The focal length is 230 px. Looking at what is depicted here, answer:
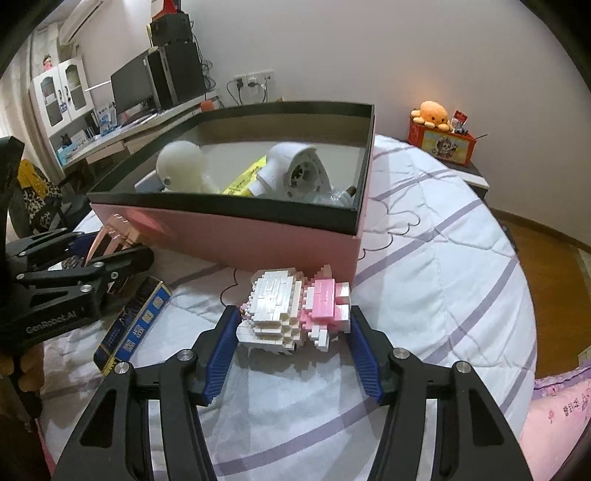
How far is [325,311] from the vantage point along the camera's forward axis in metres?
0.093

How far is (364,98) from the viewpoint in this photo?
36.65 inches

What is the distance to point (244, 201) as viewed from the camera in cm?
10.4

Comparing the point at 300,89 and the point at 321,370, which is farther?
the point at 300,89

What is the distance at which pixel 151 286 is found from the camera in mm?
132

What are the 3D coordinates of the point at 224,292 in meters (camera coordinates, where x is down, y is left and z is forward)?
(0.024, 0.042, 0.137)

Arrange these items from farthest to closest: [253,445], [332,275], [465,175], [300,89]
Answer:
[300,89], [465,175], [332,275], [253,445]

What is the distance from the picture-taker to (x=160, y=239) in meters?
0.162

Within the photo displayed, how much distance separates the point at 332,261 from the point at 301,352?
4.8 cm

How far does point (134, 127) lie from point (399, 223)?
1201 mm

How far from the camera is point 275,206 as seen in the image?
0.331 feet

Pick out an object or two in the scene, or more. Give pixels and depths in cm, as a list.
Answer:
- blue packet (133, 326): 11.3 cm

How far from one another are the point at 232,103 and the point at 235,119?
1106 mm

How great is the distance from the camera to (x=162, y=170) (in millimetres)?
148

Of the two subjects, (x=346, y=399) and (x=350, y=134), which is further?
(x=350, y=134)

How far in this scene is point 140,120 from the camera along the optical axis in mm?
869

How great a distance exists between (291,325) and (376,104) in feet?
4.088

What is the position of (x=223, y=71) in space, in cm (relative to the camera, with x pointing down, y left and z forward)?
(-104.6, 38.8, 95.8)
